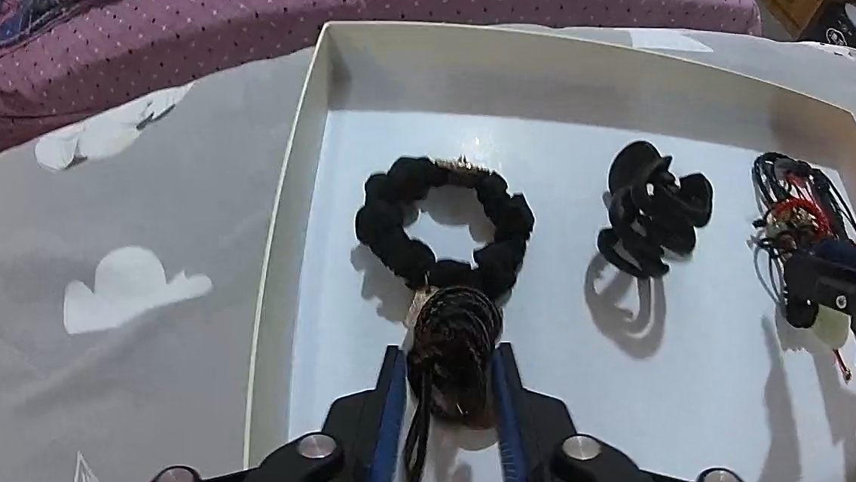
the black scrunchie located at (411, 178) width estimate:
62 mm.
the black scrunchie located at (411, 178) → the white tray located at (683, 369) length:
133 mm.
